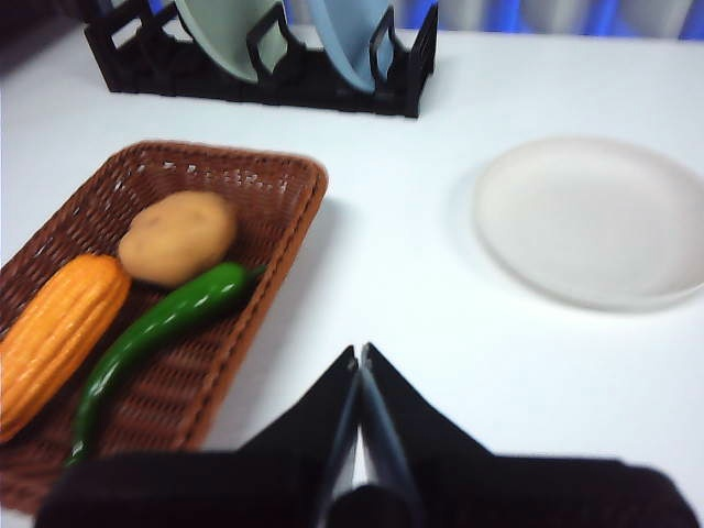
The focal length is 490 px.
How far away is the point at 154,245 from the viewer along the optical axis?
1.118 feet

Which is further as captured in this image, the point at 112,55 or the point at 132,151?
the point at 112,55

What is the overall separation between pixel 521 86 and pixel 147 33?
47.2cm

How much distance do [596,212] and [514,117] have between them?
181 millimetres

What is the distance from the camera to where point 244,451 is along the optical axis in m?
0.08

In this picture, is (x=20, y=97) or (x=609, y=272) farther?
(x=20, y=97)

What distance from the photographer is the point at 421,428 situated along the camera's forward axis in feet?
0.29

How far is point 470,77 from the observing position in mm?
635

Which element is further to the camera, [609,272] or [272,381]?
[609,272]

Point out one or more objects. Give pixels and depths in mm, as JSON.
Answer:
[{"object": "tan potato", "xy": [178, 235], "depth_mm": 346}, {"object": "long green cucumber", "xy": [155, 331], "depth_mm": 328}, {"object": "orange corn", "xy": [55, 336], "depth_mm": 307}, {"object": "flat white plate", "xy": [589, 220], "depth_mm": 431}]

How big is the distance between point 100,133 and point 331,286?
0.38 m

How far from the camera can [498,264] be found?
41.1 centimetres

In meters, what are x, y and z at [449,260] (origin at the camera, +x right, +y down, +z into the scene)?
(0.075, -0.002, 0.417)

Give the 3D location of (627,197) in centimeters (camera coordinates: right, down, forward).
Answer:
(23.9, -5.8, 44.6)

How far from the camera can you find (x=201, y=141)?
0.56 metres

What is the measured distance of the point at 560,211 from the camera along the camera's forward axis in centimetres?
44.1

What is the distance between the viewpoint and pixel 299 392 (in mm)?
341

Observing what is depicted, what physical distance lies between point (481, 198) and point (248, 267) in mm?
210
